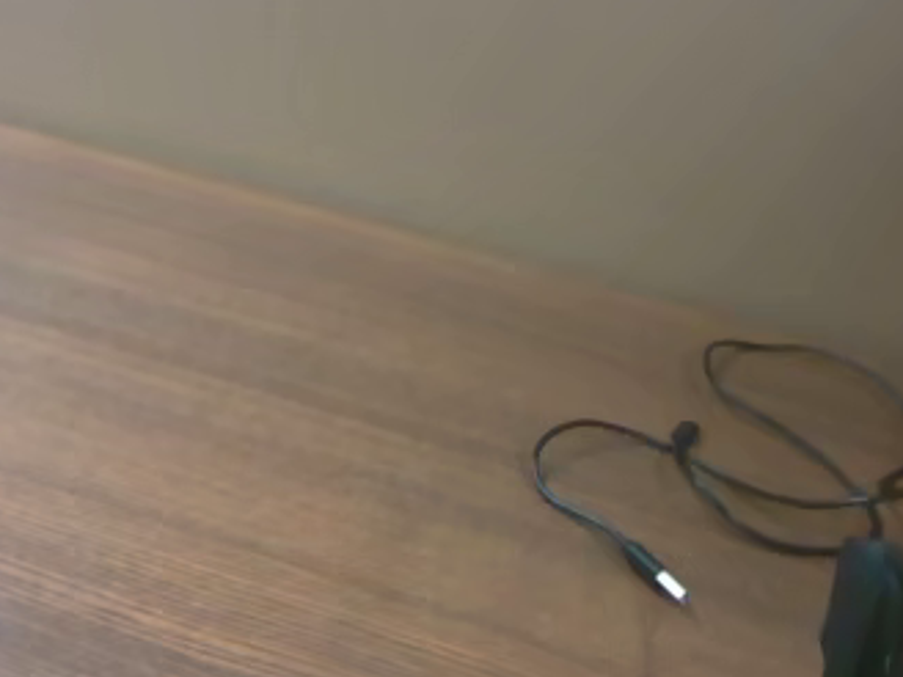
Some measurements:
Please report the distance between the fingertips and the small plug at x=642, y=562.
30.9 cm.
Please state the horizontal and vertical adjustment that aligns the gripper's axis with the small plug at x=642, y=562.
Right: 9.3 cm, then down: 20.2 cm.
